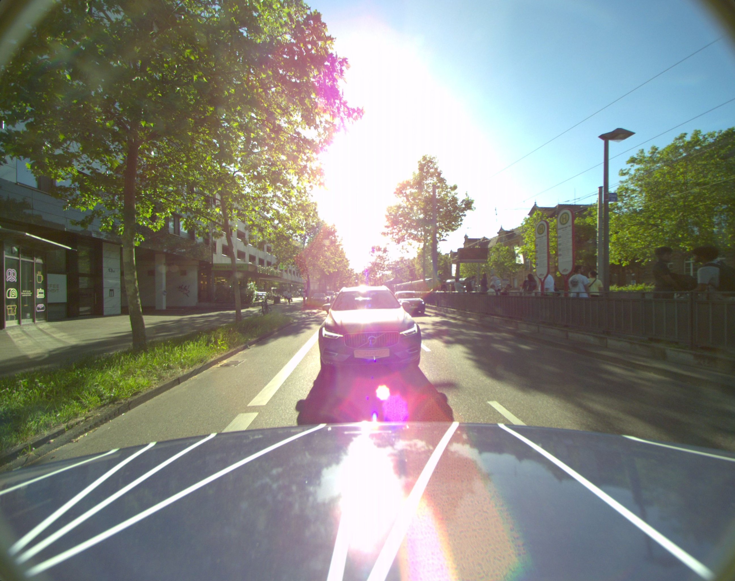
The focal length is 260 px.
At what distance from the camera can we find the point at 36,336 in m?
8.96

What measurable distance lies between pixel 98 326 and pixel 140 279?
14.7 meters

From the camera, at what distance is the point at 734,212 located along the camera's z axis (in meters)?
19.4

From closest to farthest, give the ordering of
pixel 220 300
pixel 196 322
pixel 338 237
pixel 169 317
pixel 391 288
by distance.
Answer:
pixel 196 322
pixel 169 317
pixel 220 300
pixel 338 237
pixel 391 288

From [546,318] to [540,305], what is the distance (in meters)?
0.44

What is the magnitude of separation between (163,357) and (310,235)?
20920 millimetres

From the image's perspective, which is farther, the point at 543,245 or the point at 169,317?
the point at 169,317

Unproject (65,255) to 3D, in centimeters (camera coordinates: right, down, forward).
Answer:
(-1542, -194, 1311)

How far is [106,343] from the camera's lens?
26.7ft

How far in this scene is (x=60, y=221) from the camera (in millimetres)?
11525

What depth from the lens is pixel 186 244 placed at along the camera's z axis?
795 inches

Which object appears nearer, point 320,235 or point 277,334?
point 277,334

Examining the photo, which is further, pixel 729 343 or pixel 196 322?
pixel 196 322

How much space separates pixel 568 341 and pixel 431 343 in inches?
134

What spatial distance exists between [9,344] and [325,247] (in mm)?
23048

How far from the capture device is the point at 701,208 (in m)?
20.9

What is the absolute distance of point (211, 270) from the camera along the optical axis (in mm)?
24024

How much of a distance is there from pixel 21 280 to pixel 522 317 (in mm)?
18196

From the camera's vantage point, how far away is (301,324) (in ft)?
44.6

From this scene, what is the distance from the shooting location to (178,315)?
56.3 ft

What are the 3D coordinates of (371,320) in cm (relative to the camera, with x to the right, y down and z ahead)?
(5, 56, 526)

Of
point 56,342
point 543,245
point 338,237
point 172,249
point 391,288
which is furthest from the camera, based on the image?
point 391,288

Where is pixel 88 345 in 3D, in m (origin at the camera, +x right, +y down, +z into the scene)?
(-8.51, 1.58, 7.85)
